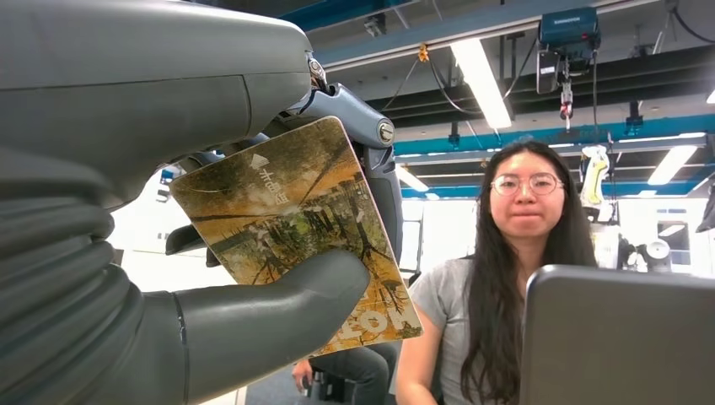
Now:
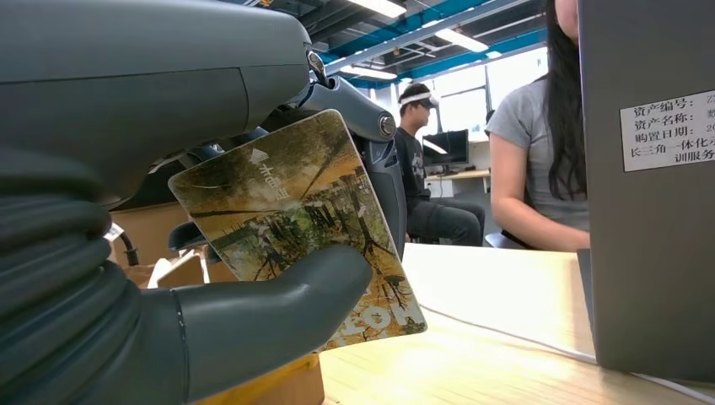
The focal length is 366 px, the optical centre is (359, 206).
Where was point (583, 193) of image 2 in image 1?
[493, 399]
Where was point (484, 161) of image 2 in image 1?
hidden
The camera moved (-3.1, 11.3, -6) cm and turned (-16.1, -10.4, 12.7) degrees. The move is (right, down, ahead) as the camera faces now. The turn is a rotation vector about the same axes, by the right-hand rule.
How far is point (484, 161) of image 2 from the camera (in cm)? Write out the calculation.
Match in image 1: hidden, so can't triangulate
Depth: about 281.4 cm
